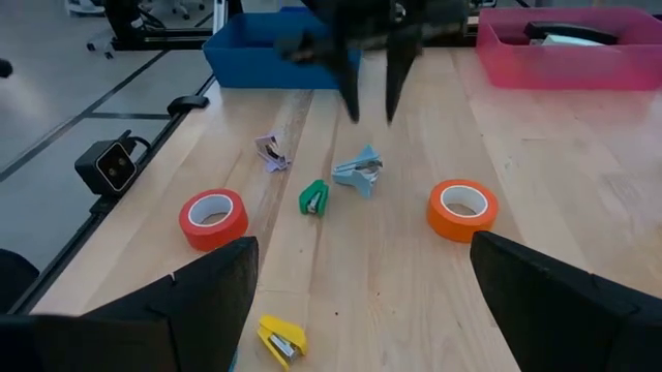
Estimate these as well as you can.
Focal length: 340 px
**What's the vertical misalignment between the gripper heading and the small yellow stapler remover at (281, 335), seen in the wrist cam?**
0.126 meters down

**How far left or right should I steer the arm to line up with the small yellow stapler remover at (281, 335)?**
0.047 meters to the left

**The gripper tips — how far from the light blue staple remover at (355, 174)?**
~0.245 meters

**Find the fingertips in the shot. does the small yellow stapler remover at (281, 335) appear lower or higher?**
lower

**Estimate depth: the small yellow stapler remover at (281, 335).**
~0.237 meters

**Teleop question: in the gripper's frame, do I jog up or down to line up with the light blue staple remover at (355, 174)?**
down

